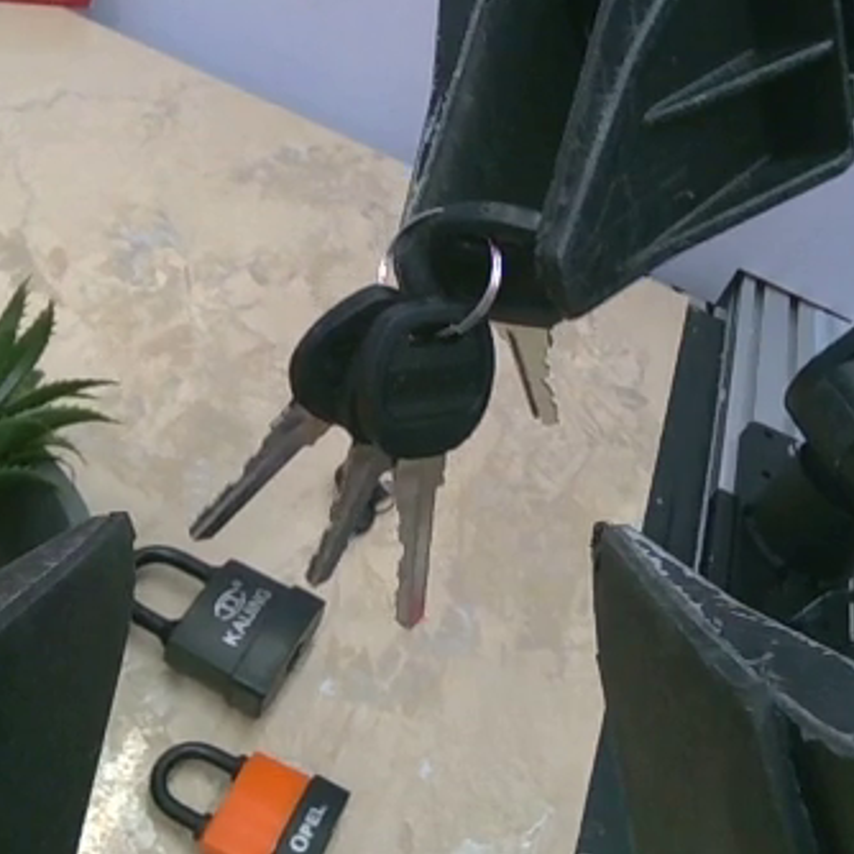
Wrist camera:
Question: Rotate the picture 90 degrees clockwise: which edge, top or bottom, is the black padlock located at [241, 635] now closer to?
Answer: top

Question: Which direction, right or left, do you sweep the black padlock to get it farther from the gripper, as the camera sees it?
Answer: left

